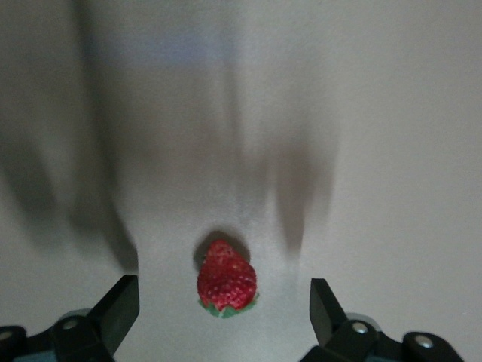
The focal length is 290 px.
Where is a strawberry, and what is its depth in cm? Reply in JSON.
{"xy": [227, 279], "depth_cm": 13.4}
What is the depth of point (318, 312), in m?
0.135
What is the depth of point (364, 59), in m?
0.127
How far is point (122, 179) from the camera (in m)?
0.135
